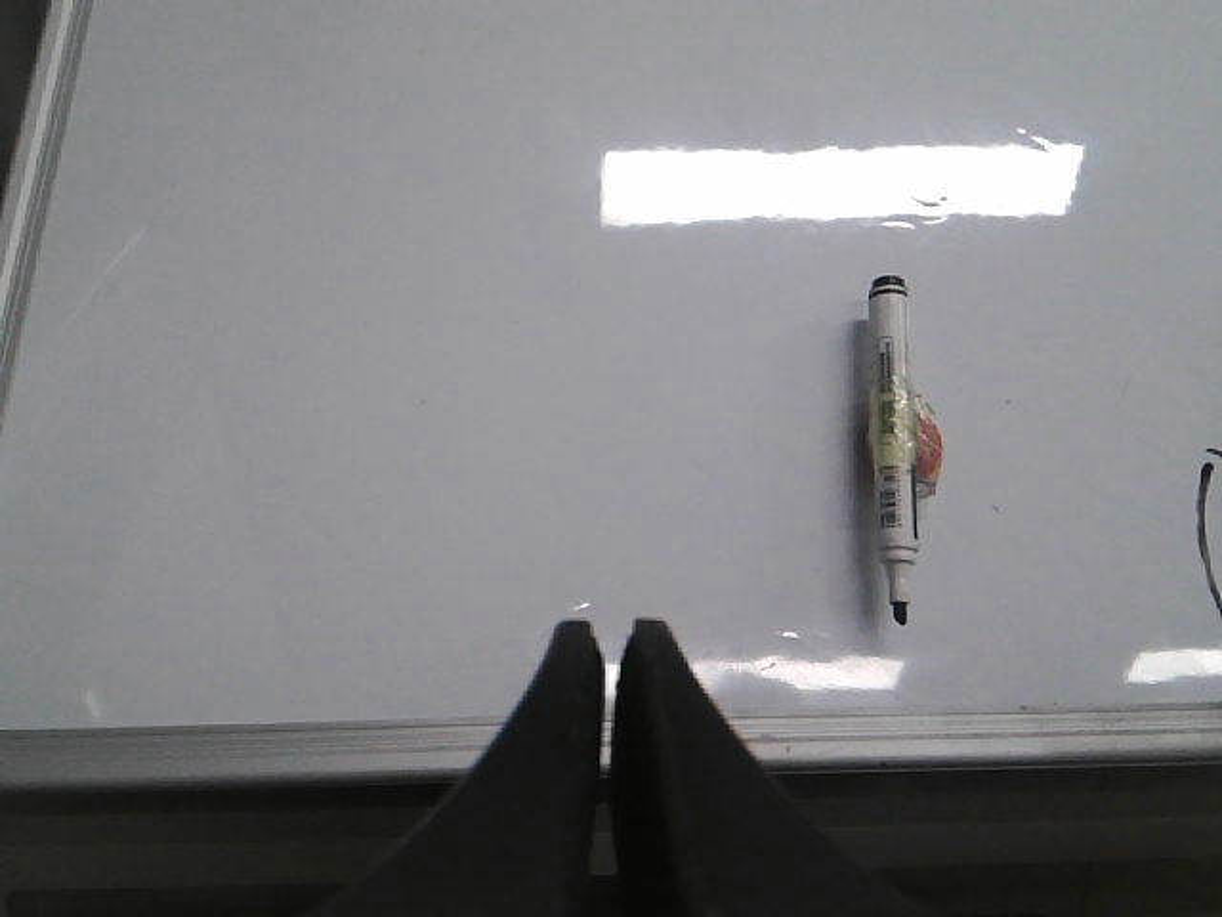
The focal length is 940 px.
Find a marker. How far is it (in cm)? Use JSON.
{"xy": [892, 402], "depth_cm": 35.8}
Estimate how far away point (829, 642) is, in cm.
35.0
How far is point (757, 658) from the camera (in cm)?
34.6
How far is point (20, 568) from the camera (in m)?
0.337
